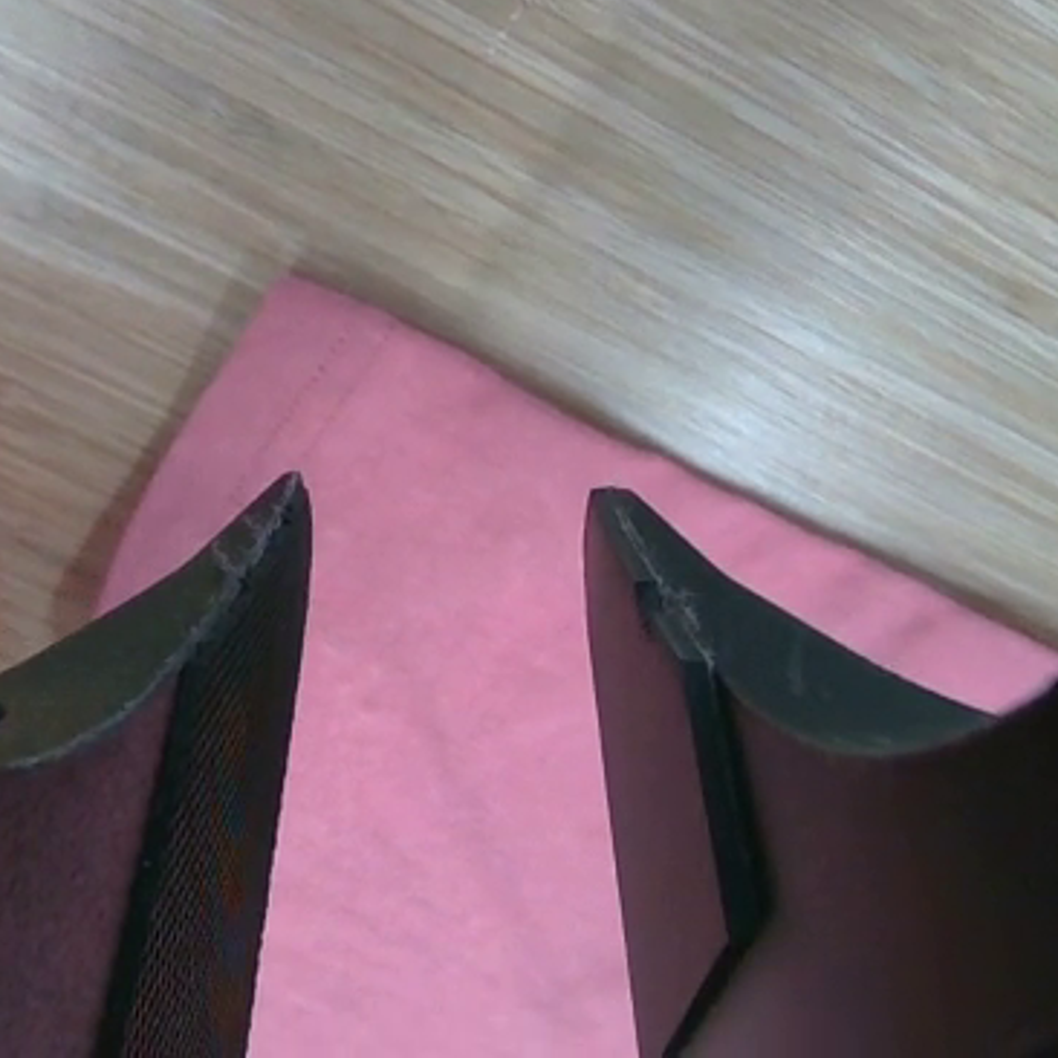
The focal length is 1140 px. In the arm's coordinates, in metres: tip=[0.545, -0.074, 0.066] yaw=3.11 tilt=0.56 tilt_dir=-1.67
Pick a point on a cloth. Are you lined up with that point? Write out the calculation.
Cloth: pixel (440, 926)
Where the gripper would land: (444, 390)
Gap right in the picture ≈ -0.001 m
Gap up in the picture ≈ -0.121 m
Picture right, in the arm's axes = (cos(yaw), sin(yaw)) = (cos(3.11), sin(3.11)) = (-1.000, 0.032)
Picture up, in the arm's axes = (-sin(yaw), cos(yaw)) = (-0.032, -1.000)
Move = gap right × picture right + gap up × picture up = -0.001 × (-1.000, 0.032) + (-0.121) × (-0.032, -1.000) = (0.005, 0.121) m
New position = tip + move = (0.545, -0.074) + (0.005, 0.121) = (0.550, 0.047) m
Distance to move = √(0.005² + 0.121²) = 0.121 m
Lined up (within 0.02 m)? 0.121 ≥ 0.02, so no
